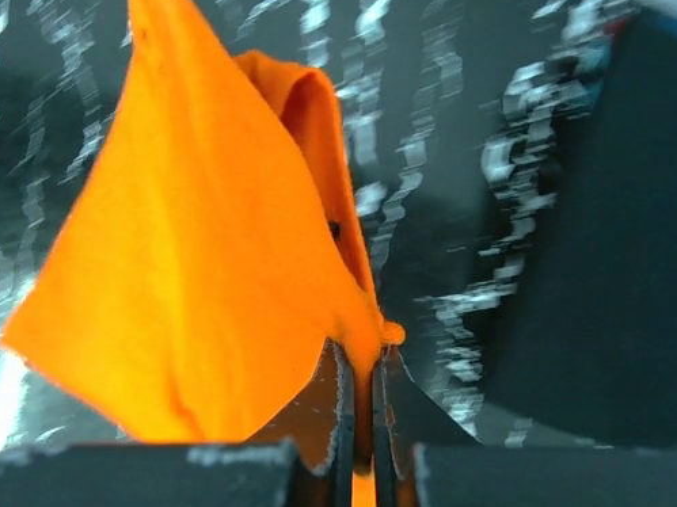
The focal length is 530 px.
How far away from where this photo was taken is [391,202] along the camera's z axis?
327mm

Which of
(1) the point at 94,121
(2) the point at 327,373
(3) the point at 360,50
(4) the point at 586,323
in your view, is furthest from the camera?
(3) the point at 360,50

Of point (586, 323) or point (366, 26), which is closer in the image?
point (586, 323)

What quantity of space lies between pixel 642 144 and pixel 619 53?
4.9cm

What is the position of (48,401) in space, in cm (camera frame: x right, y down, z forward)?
(-16.1, 8.3, 29.9)

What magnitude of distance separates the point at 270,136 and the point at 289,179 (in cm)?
1.5

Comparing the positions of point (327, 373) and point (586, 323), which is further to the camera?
point (586, 323)

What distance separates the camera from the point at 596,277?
279 mm

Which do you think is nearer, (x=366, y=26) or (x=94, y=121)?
(x=94, y=121)

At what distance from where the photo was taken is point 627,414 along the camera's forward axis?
28.7 centimetres

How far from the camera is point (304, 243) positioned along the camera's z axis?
0.476ft

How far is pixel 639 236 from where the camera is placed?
276mm

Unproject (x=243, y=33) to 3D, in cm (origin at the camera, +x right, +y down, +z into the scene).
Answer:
(-5.4, -12.7, 31.5)

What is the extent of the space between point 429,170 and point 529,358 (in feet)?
0.421

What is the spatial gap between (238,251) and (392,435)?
0.095m

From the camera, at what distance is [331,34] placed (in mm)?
322

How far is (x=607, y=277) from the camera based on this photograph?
0.914 ft

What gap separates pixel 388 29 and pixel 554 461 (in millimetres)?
331

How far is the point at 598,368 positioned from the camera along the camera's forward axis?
285 mm

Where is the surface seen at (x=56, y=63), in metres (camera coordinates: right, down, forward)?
(-0.153, -0.103, 0.301)

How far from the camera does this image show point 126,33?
0.305m

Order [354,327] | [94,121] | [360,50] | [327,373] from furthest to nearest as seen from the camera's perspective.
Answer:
[360,50]
[94,121]
[354,327]
[327,373]

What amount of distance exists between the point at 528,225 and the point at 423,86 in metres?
0.111
